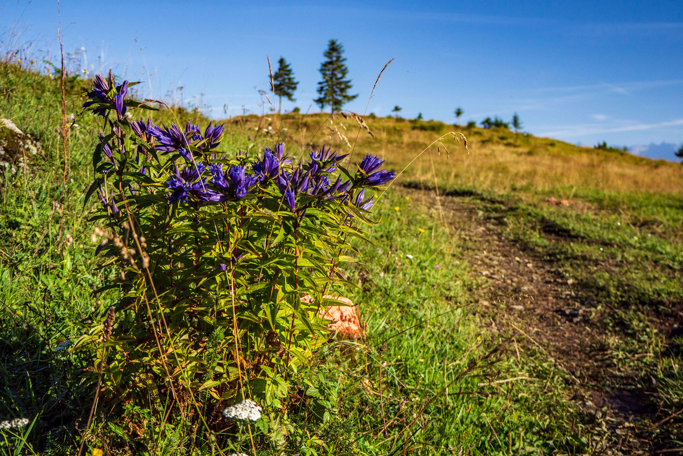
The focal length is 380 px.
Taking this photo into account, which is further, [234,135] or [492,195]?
[492,195]

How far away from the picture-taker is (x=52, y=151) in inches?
149

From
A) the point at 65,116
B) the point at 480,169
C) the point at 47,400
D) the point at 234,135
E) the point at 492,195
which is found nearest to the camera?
the point at 47,400

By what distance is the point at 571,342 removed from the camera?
3889mm

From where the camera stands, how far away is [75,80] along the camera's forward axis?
18.3ft

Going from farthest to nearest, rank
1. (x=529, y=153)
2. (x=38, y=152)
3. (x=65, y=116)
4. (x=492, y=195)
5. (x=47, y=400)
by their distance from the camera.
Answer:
1. (x=529, y=153)
2. (x=492, y=195)
3. (x=38, y=152)
4. (x=65, y=116)
5. (x=47, y=400)

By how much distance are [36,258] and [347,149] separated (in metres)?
10.1

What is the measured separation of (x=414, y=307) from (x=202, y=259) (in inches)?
104

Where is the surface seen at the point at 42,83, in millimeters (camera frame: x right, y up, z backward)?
(-4108, 1984, -5273)

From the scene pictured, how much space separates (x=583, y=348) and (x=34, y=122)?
596 centimetres

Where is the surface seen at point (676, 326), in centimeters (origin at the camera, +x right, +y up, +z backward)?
(346, -101, -396)

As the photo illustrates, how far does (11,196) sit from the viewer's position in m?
3.12

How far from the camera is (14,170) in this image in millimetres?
3275

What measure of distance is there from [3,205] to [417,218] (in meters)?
5.09

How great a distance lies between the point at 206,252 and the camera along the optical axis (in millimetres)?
1361

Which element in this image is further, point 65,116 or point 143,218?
point 65,116

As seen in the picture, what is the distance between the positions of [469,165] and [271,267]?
48.2ft

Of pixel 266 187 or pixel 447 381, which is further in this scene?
pixel 447 381

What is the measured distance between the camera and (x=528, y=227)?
7039mm

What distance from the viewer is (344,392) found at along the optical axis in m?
2.15

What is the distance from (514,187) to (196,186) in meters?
10.8

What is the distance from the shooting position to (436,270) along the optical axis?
4605 millimetres

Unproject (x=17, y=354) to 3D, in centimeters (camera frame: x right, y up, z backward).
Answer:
(-175, -69, -208)
